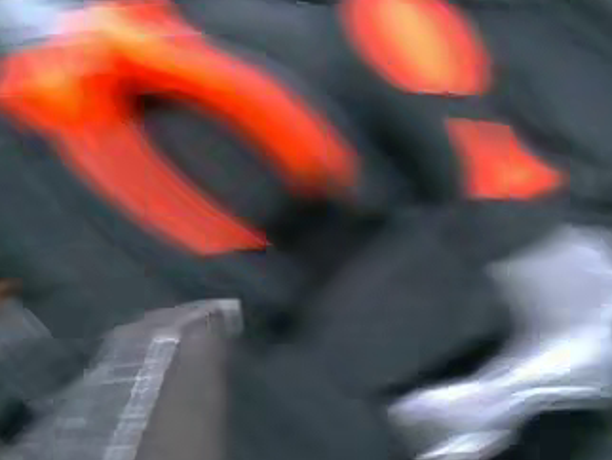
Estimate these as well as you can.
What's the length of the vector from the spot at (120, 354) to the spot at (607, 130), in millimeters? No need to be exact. about 144 millimeters
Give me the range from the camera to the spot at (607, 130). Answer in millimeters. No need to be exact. about 182 millimeters
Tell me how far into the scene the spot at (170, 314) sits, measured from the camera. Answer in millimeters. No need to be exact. about 89 millimeters
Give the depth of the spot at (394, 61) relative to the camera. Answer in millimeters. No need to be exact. about 184 millimeters
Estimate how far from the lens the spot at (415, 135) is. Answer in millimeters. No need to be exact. about 177 millimeters
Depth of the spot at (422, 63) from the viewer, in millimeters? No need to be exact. about 184 millimeters
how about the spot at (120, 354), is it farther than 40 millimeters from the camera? yes
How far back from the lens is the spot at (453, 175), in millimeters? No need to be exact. about 172 millimeters
